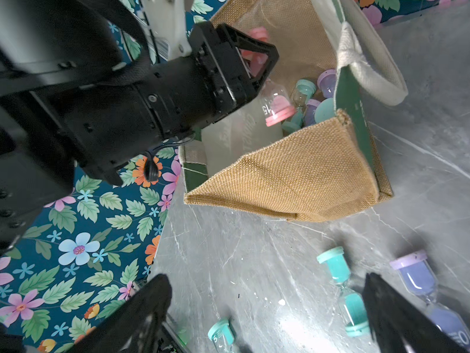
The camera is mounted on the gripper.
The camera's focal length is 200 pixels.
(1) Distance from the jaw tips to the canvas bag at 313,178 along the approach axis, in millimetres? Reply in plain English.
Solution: The remaining forward travel before the fingers are even with the canvas bag at 313,178 is 125mm.
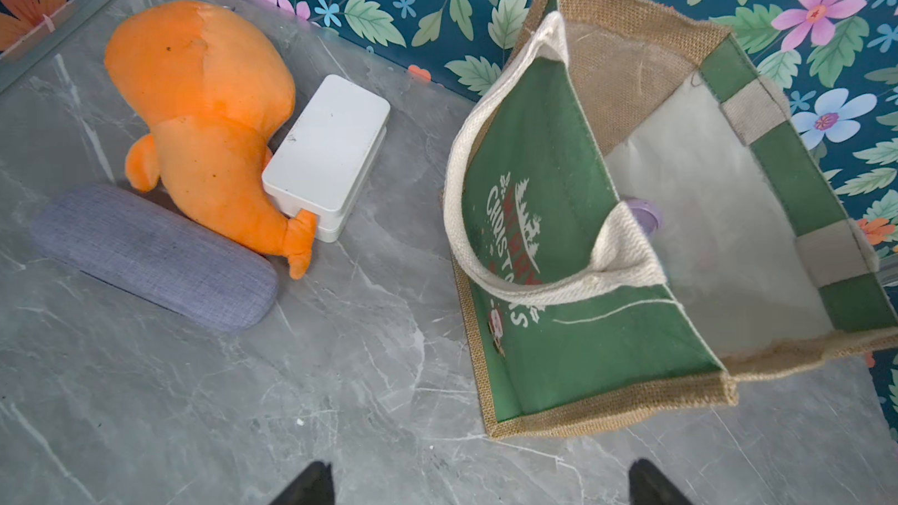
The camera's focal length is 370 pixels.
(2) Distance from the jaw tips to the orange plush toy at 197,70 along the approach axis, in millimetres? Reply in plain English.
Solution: The remaining forward travel before the fingers are even with the orange plush toy at 197,70 is 251mm.
